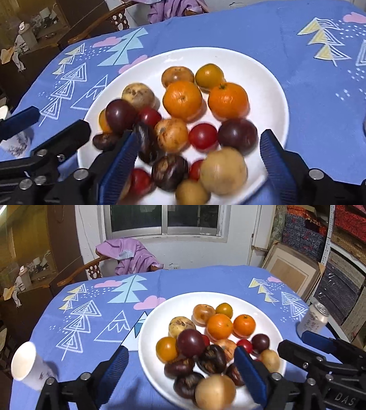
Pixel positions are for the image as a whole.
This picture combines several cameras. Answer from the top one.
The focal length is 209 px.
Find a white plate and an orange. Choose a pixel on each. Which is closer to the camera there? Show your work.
White plate: pixel (252, 68), depth ≈ 27.0 cm
Orange: pixel (182, 99), depth ≈ 22.9 cm
Compare the depths: 22.9 < 27.0
Closer to the camera: orange
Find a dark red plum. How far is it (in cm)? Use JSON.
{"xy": [120, 115], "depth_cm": 21.2}
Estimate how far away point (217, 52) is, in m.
0.31
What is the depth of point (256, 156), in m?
0.19
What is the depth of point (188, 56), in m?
0.33
